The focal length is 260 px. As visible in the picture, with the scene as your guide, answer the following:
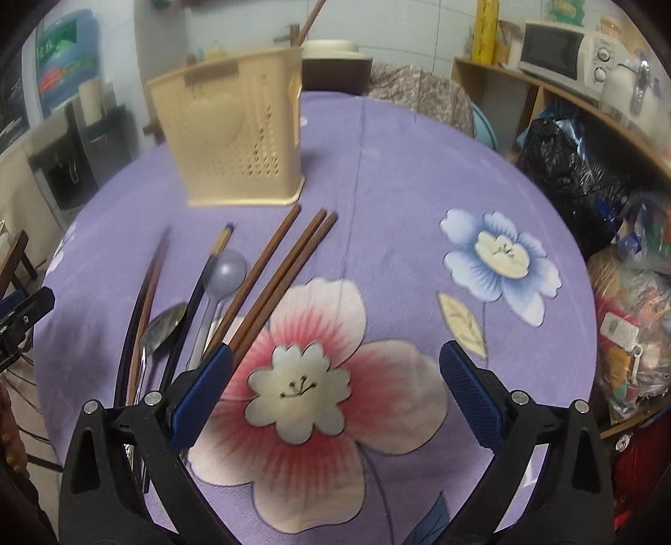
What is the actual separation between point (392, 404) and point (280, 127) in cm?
21.9

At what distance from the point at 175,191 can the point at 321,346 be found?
276 millimetres

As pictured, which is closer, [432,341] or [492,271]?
[432,341]

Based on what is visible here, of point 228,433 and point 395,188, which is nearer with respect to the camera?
point 228,433

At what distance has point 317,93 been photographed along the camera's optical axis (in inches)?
20.35

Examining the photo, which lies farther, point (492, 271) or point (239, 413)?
point (492, 271)

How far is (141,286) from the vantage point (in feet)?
0.600

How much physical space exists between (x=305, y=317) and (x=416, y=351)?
0.077 metres

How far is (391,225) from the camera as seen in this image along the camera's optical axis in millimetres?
232

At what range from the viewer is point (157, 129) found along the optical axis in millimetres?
660

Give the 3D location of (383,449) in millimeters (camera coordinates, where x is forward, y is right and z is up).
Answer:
(116, 26, -99)

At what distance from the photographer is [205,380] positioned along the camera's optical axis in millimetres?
80

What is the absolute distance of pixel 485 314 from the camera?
171 mm

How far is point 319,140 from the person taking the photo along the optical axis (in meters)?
0.358

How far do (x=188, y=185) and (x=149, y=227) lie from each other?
6.6 cm

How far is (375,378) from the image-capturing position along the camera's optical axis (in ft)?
0.473

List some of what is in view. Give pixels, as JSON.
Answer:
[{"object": "wooden chopstick", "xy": [308, 21]}]

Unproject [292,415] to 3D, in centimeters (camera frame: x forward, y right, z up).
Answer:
(12.9, -2.5, -8.2)
